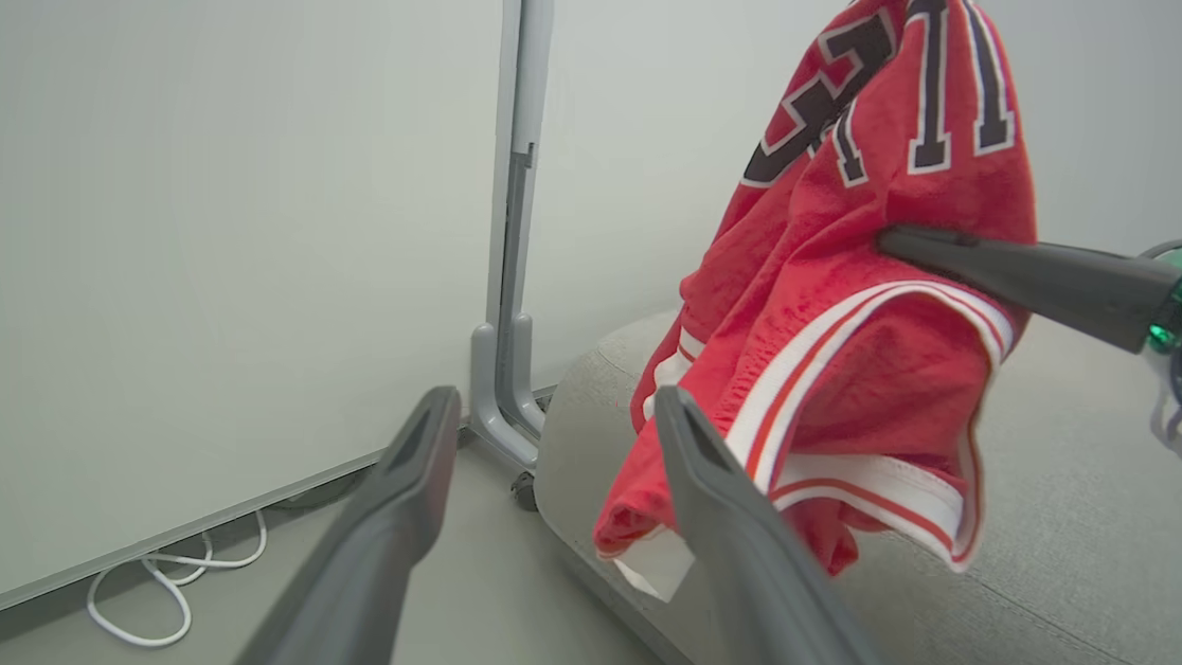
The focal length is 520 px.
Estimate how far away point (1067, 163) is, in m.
1.036
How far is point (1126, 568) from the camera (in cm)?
31.0
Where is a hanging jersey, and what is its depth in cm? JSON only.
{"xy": [851, 319], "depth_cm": 15.8}
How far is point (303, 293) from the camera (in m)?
0.581
